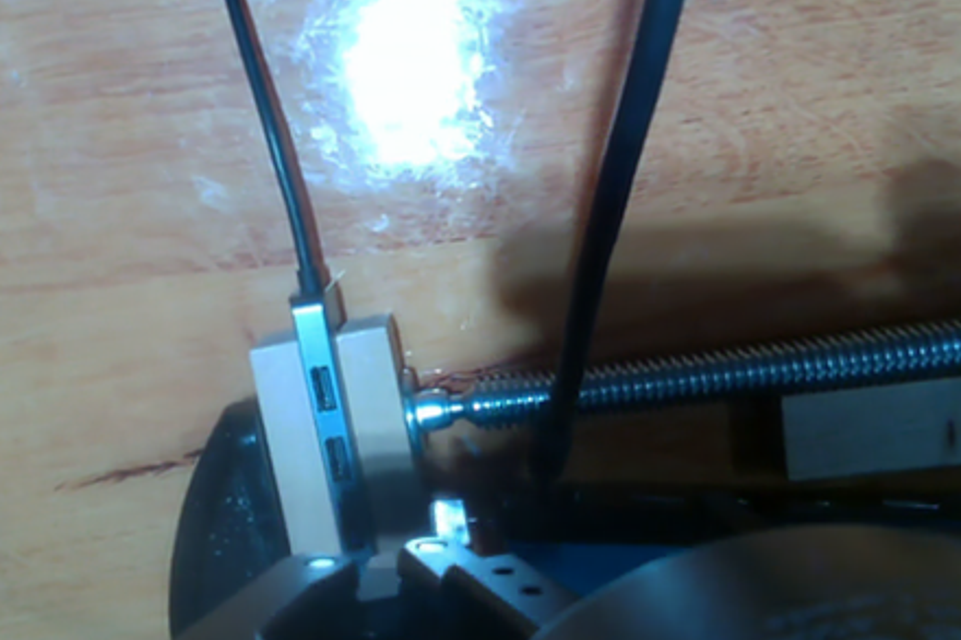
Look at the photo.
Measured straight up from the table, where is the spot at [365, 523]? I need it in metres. Around 0.026 m.
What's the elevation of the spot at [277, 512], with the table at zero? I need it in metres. Around 0.017 m.
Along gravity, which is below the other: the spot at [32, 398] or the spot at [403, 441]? The spot at [32, 398].
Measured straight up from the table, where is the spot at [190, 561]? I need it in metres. Around 0.015 m.
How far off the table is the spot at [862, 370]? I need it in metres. Around 0.019 m.
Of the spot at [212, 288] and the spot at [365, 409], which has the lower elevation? The spot at [212, 288].
